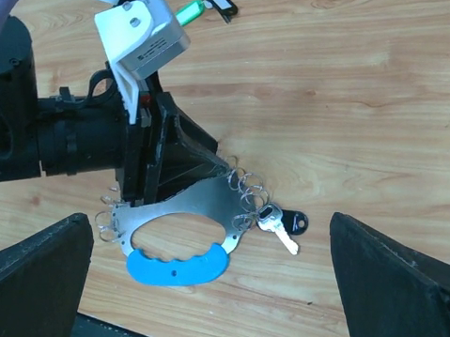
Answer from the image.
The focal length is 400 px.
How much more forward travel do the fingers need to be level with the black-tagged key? 350 mm.
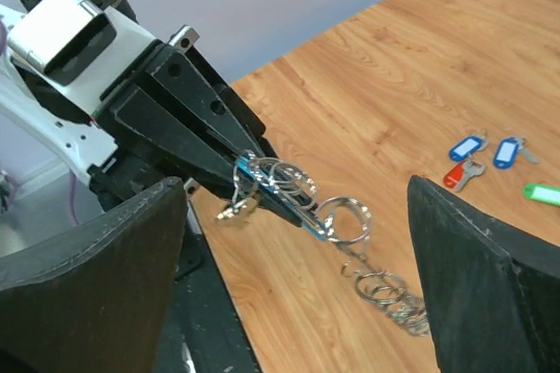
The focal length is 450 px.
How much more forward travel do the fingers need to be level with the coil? 58 mm.
